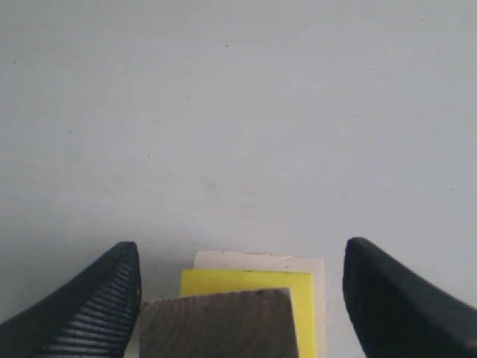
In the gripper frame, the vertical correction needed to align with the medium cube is 1.2 cm down.
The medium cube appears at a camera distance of 11.3 cm.
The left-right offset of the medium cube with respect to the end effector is 0.8 cm left.
